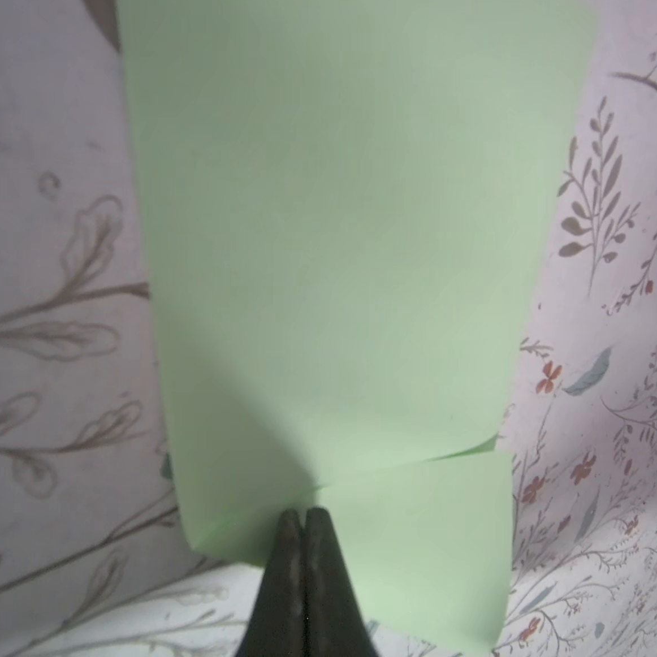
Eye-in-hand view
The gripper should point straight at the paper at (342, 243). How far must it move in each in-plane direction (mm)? right: 8 mm, up: 65 mm
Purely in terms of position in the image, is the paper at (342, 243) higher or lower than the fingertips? higher
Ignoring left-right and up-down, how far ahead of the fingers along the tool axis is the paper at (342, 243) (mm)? roughly 15 mm
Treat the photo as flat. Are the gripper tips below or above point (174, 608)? above
